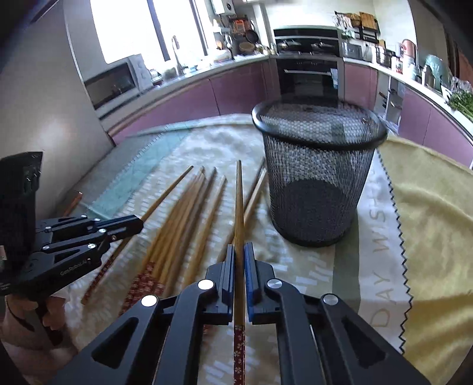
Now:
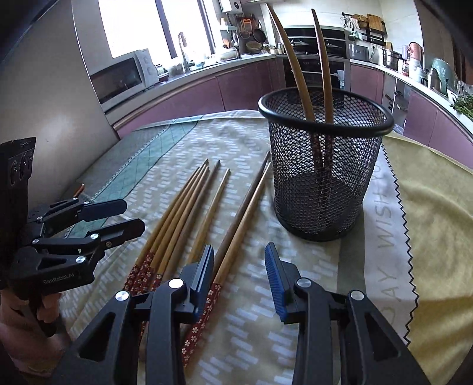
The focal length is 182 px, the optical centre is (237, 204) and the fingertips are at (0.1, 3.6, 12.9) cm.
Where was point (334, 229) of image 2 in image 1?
[329, 235]
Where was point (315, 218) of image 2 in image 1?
[310, 225]
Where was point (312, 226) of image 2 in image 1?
[307, 233]
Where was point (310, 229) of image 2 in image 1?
[305, 236]
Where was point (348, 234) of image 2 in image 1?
[342, 240]
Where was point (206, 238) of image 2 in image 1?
[205, 247]
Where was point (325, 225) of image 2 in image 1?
[320, 232]
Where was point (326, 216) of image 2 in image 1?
[321, 223]
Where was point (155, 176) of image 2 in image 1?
[152, 184]
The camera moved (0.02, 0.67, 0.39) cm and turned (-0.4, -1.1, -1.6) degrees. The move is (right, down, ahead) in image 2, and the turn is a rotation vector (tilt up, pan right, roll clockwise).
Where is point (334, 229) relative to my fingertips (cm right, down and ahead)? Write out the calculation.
Match in image 1: (329, 235)
Lens distortion: too large to triangulate
Depth by eye ≈ 12.3 cm
Right of the camera ≈ 7.3 cm
Down from the camera ≈ 1.8 cm
Offset = (right, down, depth) − fingertips = (7.3, 1.8, 12.3) − (0.1, 3.6, 12.9) = (7.2, -1.8, -0.6) cm
Would closing now pinch that exact spot? no
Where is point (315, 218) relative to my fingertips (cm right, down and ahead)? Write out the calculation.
Match in image 1: (310, 225)
Lens distortion: small
Without the rotation = (310, 225) rotated by (0.4, 1.1, 1.6) degrees = (313, 226)
Disparity in y = 226 − 218 = 8 px, too small to triangulate
Depth by eye ≈ 11.9 cm
Right of the camera ≈ 5.4 cm
Down from the camera ≈ 0.9 cm
Offset = (right, down, depth) − fingertips = (5.4, 0.9, 11.9) − (0.1, 3.6, 12.9) = (5.3, -2.7, -1.0) cm
Would closing now pinch that exact spot? no
